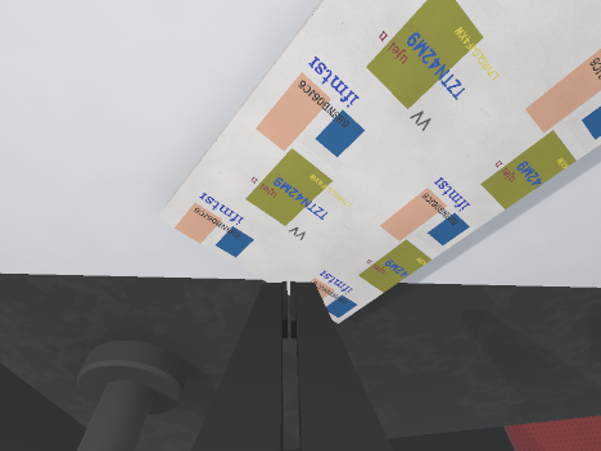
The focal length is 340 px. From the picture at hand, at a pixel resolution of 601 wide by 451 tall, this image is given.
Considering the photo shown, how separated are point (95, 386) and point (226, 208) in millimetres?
221

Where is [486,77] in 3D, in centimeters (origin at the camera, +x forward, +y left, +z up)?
(15.3, -8.4, 6.7)

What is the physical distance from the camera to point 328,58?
0.148 metres

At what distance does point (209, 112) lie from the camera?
0.573ft

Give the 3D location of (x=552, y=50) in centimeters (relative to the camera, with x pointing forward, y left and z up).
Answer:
(14.7, -10.9, 7.6)

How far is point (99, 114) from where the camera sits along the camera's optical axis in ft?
0.573

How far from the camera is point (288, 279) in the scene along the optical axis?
0.229 metres

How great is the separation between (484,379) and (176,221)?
319 mm

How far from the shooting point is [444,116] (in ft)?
0.538

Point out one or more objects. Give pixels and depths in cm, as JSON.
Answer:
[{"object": "book", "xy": [407, 123], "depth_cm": 16.6}]

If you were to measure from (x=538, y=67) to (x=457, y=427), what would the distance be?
388 mm

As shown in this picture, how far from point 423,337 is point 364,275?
10.7 cm

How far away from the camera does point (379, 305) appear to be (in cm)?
26.7

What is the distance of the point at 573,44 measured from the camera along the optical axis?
146mm

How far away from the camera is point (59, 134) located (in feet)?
0.593

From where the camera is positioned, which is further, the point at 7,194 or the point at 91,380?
the point at 91,380

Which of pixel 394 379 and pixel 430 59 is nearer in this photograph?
pixel 430 59

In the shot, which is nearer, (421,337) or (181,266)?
(181,266)
